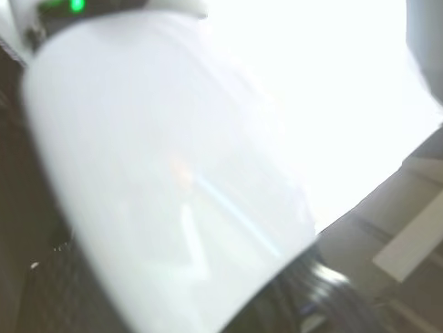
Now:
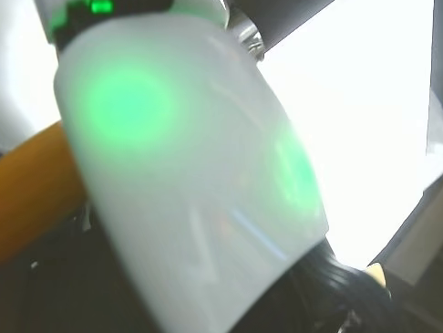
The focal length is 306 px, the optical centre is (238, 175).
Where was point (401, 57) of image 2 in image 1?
out of view
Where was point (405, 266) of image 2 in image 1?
[395, 263]
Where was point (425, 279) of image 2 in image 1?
[415, 279]
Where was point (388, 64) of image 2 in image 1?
[358, 3]
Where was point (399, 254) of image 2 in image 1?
[392, 252]
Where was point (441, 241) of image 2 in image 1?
[436, 242]
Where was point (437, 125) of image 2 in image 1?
[417, 86]
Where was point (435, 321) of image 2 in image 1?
[420, 321]
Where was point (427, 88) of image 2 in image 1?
[403, 41]
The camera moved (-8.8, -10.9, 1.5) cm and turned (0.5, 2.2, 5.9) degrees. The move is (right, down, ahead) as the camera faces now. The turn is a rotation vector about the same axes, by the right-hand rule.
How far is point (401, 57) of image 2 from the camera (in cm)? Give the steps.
Same point in image 1: out of view, so can't triangulate
Depth ~ 45.5 cm
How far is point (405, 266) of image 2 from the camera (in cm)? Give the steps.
Same point in image 1: (395, 263)
Lens distortion: small
With the camera's turn undone = (395, 263) rotated by (-0.5, -2.2, -5.9) degrees = (389, 248)
Shift in y = 248 - 266 = -18 px
Pixels from centre = 248 - 175 = 73 px
Depth = (focal length * move down - pixels from centre * move ahead) / shift = (306 * (-10.9) - 73 * 1.5) / (-18) = (-3335.4 - 109.5) / (-18) = -3444.9 / (-18) = 191.4 cm
